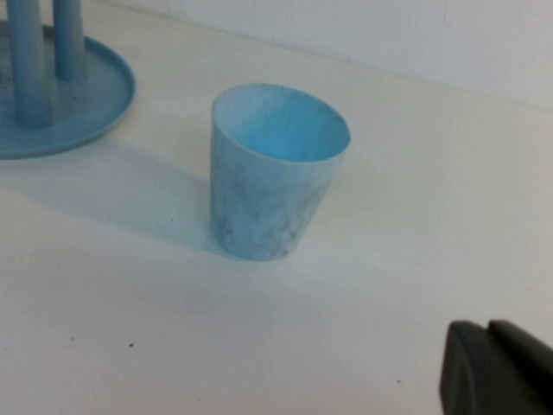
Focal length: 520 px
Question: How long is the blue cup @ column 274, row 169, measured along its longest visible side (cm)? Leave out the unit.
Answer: 10.3

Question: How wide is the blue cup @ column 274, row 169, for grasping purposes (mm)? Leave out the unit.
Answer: 69

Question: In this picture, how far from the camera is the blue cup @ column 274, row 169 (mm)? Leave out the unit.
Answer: 259

